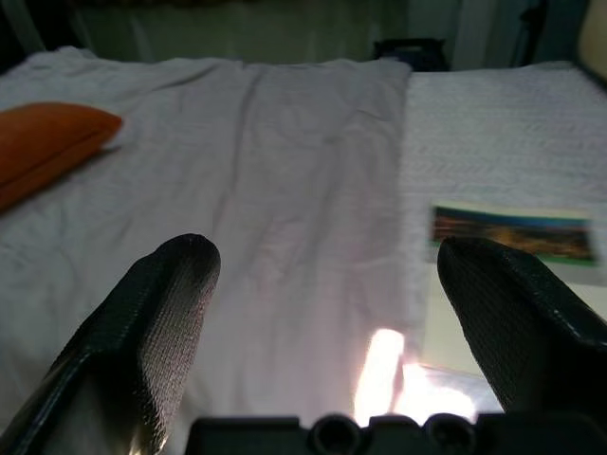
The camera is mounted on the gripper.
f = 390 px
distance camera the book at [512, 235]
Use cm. It's about 52.9 centimeters away.
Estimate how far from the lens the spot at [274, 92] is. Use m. Its depth is about 0.986 meters.
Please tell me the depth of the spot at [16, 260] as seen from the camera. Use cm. It's 53.2 centimeters away.
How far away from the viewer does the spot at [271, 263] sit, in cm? Its depth is about 48.5 centimeters.
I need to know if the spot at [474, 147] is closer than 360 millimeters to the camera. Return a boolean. False
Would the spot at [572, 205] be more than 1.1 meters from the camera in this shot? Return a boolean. False
